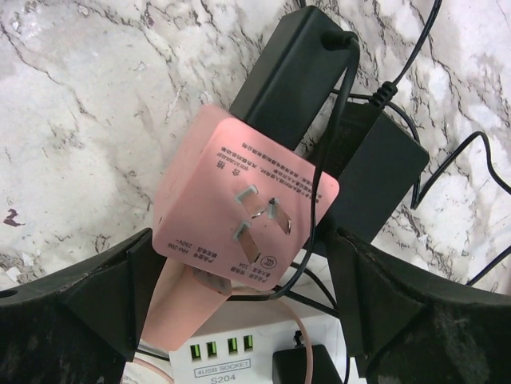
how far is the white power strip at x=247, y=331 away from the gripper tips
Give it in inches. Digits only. 2.8
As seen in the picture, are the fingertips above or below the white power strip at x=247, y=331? above
